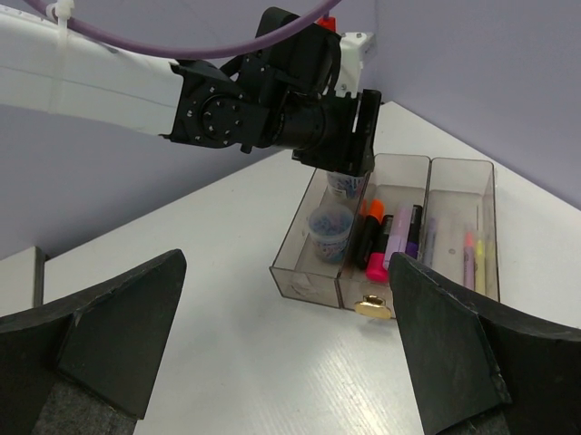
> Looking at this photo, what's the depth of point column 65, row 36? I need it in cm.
About 21.2 cm from the camera.
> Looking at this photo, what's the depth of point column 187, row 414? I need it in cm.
About 37.3 cm from the camera.
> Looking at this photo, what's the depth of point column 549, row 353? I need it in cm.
About 5.3 cm from the camera.
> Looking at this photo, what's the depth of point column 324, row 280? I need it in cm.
About 39.2 cm from the camera.
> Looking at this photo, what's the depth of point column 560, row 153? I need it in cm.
About 45.7 cm from the camera.
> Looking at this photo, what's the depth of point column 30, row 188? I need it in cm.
About 54.3 cm from the camera.
